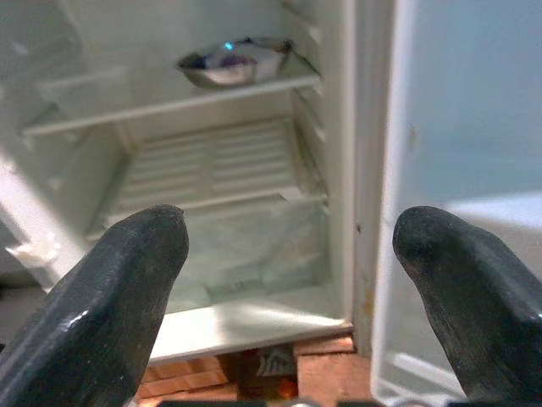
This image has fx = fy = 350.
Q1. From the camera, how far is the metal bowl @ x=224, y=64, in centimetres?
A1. Around 43.1 centimetres.

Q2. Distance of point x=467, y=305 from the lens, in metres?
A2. It's about 0.071 metres away.

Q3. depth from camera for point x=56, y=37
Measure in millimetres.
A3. Roughly 530 millimetres.

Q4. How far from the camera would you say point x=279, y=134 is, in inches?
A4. Maybe 25.7 inches.

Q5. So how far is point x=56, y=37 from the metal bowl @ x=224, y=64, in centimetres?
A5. That's roughly 30.2 centimetres.

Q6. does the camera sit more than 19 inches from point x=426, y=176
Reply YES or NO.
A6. NO

